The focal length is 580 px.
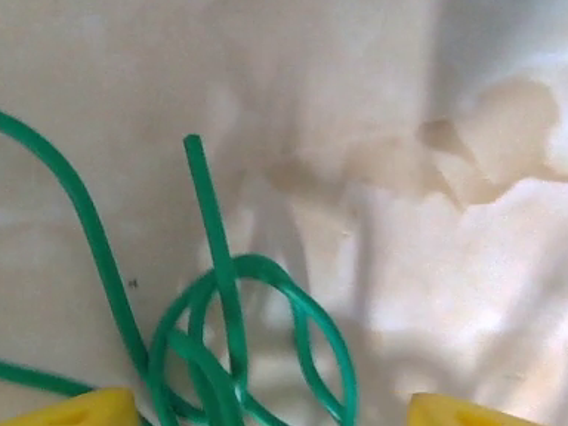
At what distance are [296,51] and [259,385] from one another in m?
0.065

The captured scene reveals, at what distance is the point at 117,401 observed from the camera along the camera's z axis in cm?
8.5

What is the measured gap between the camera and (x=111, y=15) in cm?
10.1

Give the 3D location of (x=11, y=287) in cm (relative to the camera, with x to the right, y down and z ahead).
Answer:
(-4.5, 1.2, 9.5)

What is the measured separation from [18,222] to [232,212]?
0.037m

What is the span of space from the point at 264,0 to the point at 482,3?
53mm

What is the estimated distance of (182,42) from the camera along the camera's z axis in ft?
0.348

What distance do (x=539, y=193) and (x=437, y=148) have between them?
3.0cm

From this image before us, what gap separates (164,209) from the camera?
105 mm

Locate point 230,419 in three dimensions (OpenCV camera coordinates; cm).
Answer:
(-1.0, 3.6, 10.2)

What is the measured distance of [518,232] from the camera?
135 mm

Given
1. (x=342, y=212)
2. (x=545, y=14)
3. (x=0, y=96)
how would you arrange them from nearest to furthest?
(x=0, y=96) < (x=342, y=212) < (x=545, y=14)

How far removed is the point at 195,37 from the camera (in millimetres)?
107

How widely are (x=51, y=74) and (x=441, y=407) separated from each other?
0.269ft

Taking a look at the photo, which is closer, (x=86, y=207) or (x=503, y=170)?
(x=86, y=207)

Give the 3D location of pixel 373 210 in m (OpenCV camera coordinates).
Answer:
(0.018, 0.000, 0.121)

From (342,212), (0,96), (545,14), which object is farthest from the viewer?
(545,14)

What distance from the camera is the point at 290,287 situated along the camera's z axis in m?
0.112

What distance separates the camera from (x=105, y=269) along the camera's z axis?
99mm

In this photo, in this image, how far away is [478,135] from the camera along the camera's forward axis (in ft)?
0.430

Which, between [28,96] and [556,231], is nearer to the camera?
[28,96]

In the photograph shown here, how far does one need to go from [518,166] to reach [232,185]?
69 mm

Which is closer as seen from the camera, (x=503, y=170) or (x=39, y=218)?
(x=39, y=218)
